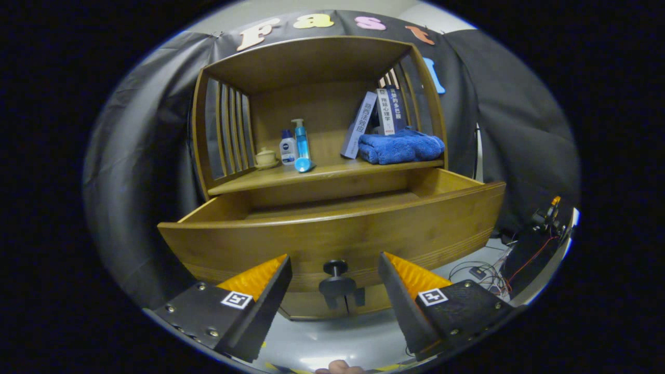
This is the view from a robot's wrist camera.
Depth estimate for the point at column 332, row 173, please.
The camera is 29.6 centimeters from the point at column 332, row 173.
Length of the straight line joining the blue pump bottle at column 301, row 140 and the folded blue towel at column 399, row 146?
About 35.5 centimeters apart.
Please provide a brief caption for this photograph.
Gripper before a wooden cabinet
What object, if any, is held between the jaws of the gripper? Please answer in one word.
Nothing
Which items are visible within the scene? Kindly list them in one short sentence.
The scene contains a wooden cabinet with an open drawer, a small lidded pot, two bottles, books, a blue towel, colourful letters, dark cloth, cables and a gripper.
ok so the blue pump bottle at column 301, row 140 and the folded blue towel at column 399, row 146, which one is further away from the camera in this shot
The blue pump bottle is deeper.
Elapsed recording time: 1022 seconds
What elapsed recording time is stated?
The stated elapsed recording time is 1022 seconds.
